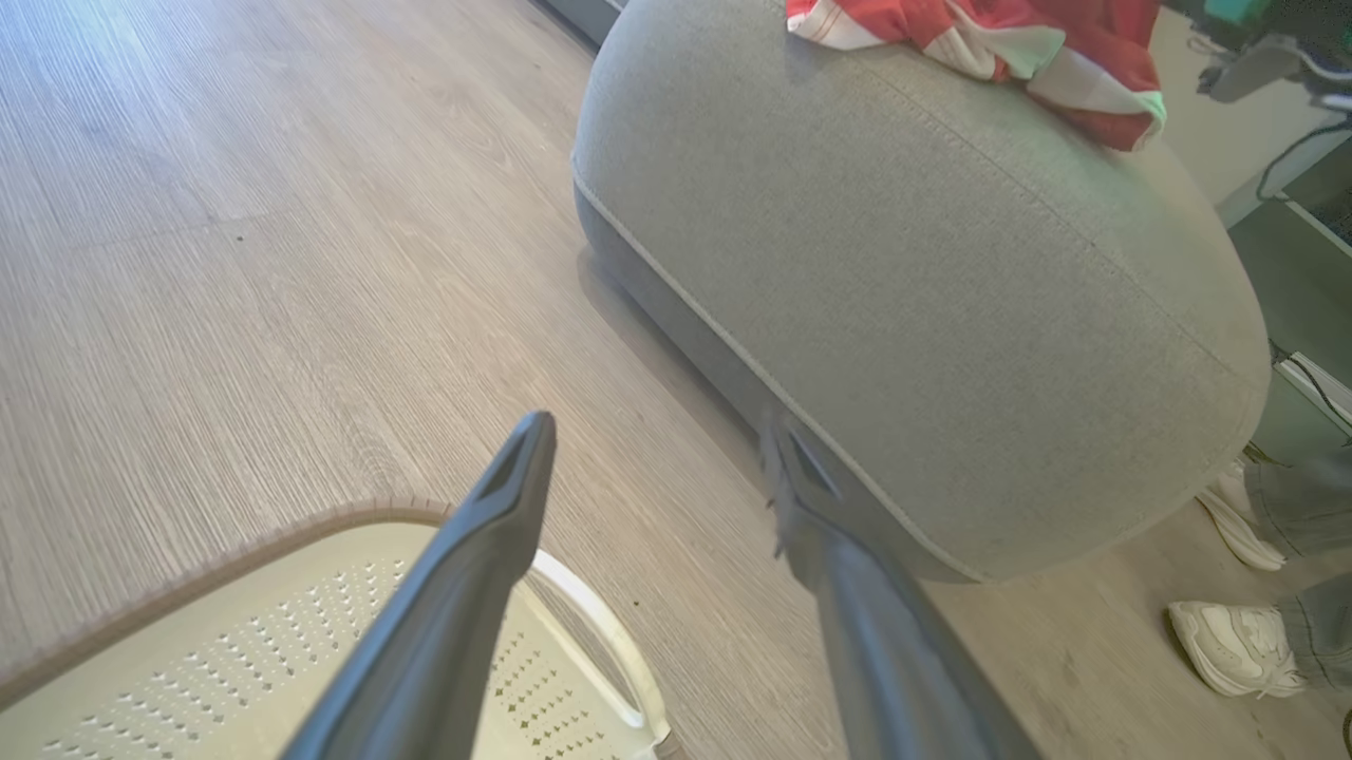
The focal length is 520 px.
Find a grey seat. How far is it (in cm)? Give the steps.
Position in the image: (919, 307)
Endpoints: (794, 414), (1029, 101)
Apparent span = √((1029 - 794)² + (414 - 101)²) = 391 px
Actual span ≈ 27.6 cm
Depth = focal length · actual span / apparent span = 520 · 27.6 / 391 = 36.7 cm
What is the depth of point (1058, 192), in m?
0.303
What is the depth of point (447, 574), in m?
0.072
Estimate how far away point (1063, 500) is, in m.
0.337
